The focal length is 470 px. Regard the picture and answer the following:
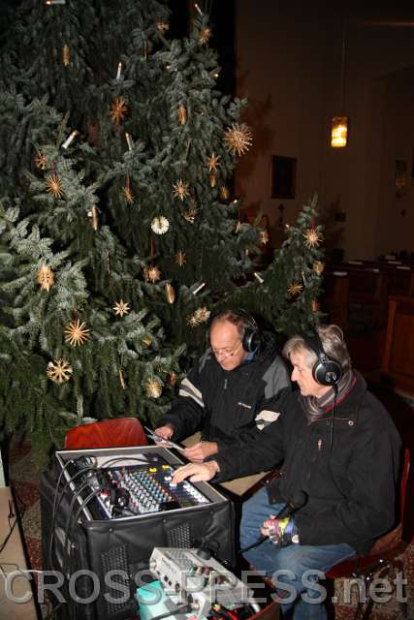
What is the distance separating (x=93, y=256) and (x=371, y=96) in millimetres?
11418

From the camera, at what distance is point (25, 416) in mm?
2617

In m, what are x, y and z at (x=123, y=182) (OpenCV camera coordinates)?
(-0.56, -0.86, 3.14)

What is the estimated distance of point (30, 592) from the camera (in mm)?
2102

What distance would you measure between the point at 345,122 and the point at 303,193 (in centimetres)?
303

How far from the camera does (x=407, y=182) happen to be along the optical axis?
42.1 ft

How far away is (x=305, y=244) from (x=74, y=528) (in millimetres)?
2727

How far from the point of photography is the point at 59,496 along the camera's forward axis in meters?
1.54

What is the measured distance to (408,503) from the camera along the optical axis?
10.4 feet

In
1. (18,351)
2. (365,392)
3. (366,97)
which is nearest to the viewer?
(365,392)

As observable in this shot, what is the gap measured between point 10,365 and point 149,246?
1.45 m

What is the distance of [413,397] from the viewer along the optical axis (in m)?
5.11

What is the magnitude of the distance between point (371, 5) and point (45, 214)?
11582mm

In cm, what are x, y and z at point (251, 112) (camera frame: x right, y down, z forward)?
(100, -443, 1048)

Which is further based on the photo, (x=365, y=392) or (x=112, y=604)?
(x=365, y=392)

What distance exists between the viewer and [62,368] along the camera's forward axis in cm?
240

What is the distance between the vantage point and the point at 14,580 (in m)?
2.21

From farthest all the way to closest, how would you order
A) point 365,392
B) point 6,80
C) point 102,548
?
point 6,80
point 365,392
point 102,548

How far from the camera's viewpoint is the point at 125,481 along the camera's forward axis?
1.56 meters

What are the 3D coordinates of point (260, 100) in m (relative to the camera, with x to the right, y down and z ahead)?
(1.19, -4.67, 10.37)

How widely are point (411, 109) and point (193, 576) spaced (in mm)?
13952

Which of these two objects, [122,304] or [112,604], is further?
[122,304]

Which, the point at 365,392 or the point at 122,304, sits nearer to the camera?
the point at 365,392
